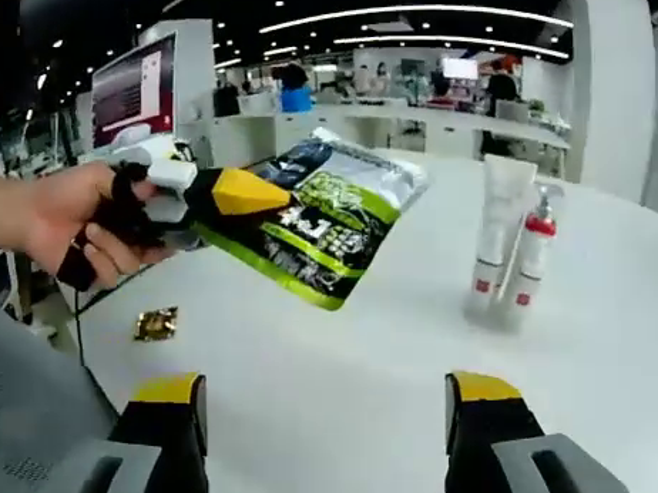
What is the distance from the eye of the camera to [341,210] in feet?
0.61

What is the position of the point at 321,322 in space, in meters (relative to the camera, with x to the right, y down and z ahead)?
(-0.009, 0.090, 0.349)

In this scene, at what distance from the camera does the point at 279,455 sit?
0.676 ft

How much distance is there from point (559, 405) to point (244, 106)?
368.3 centimetres

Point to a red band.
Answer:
[540,225]

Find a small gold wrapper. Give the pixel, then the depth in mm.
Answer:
(155,324), 340 mm

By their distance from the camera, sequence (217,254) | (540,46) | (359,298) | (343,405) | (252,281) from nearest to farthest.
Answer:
1. (343,405)
2. (359,298)
3. (252,281)
4. (217,254)
5. (540,46)

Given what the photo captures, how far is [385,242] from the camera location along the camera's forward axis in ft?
1.66

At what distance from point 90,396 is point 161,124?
505 mm

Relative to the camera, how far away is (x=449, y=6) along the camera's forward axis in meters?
3.31

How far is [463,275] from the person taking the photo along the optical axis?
1.347 feet

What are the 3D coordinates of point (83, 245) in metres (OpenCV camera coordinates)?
(-0.186, -0.001, 0.173)

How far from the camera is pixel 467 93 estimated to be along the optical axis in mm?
3902

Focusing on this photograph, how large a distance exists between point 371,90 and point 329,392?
5.63 m

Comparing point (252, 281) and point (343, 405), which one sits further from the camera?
point (252, 281)

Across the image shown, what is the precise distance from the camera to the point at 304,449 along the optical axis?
0.21m

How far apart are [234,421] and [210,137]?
152.78 inches

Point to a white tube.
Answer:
(493,241)

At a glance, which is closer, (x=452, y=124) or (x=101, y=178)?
(x=101, y=178)

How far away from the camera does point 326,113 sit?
2720 millimetres

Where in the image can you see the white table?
(336, 438)
